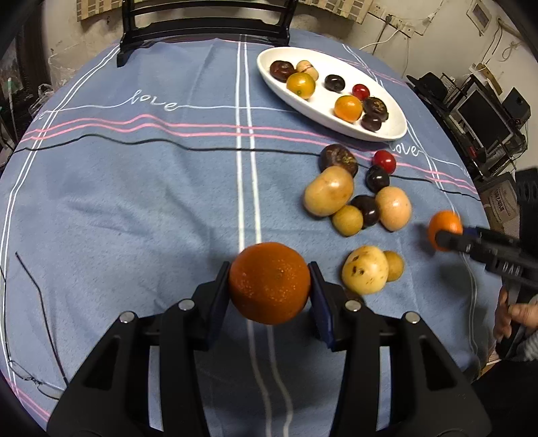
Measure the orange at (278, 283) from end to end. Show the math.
Actual span ≈ 4.1 cm
Edges: (229, 283), (310, 283)
Apparent span = 310 - 229 = 81 px
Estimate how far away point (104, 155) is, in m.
0.149
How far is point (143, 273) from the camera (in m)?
0.124
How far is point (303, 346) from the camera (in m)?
0.125
